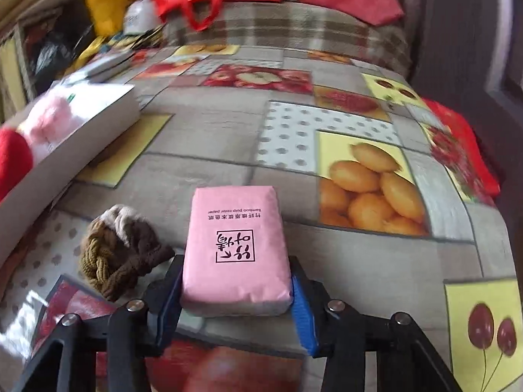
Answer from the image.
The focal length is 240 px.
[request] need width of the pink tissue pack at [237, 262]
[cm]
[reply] Maybe 4.7 cm.
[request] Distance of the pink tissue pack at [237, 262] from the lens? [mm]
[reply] Roughly 101 mm.
